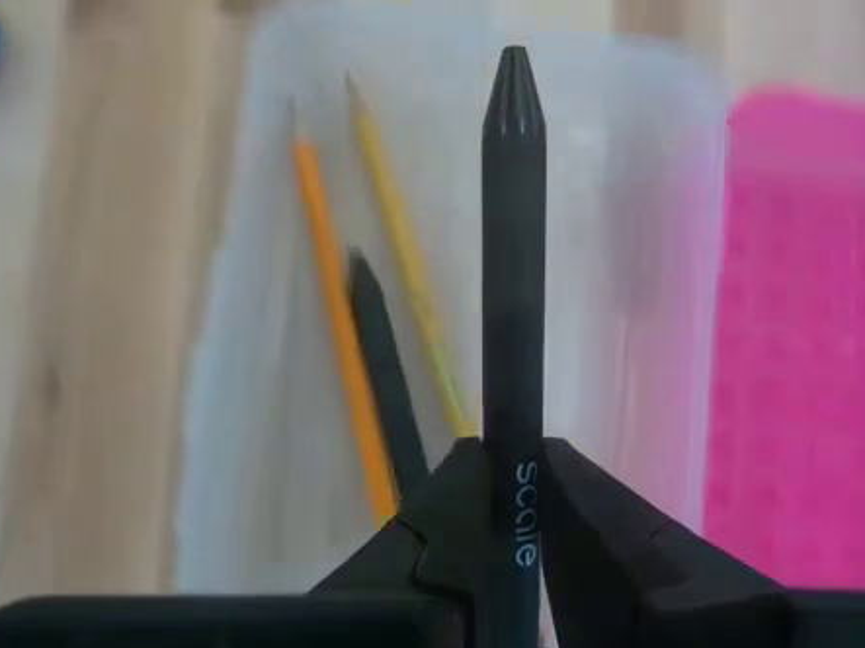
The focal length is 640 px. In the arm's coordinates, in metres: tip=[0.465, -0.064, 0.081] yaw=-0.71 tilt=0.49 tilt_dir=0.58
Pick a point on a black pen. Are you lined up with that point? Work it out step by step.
Black pen: at (514, 133)
Where the gripper would land: (436, 448)
Gap right in the image ≈ -0.006 m, ignoring height (the point only appears right of the landing spot because of the viewpoint)
Gap up in the image ≈ 0.045 m
Image right, in the arm's axes = (cos(yaw), sin(yaw)) = (cos(-0.71), sin(-0.71)) = (0.758, -0.652)
Image up, in the arm's axes = (-sin(yaw), cos(yaw)) = (0.652, 0.758)
Move = gap right × image right + gap up × image up = -0.006 × (0.758, -0.652) + 0.045 × (0.652, 0.758) = (0.025, 0.038) m
Target = tip + move = (0.465, -0.064) + (0.025, 0.038) = (0.490, -0.026) m
Length of the move = √(0.025² + 0.038²) = 0.045 m
Lined up (within 0.02 m)? 0.045 ≥ 0.02, so no
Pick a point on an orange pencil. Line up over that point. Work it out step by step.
Orange pencil: at (362, 410)
Where the gripper would land: (436, 448)
Gap right in the image ≈ -0.023 m
Gap up in the image ≈ 0.011 m
Image right, in the arm's axes = (cos(yaw), sin(yaw)) = (cos(-0.71), sin(-0.71)) = (0.758, -0.652)
Image up, in the arm's axes = (-sin(yaw), cos(yaw)) = (0.652, 0.758)
Move = gap right × image right + gap up × image up = -0.023 × (0.758, -0.652) + 0.011 × (0.652, 0.758) = (-0.010, 0.023) m
Target = tip + move = (0.465, -0.064) + (-0.010, 0.023) = (0.455, -0.041) m
Length of the move = √((-0.010)² + 0.023²) = 0.025 m
Lined up before moving (within 0.02 m)? 0.025 ≥ 0.02, so no
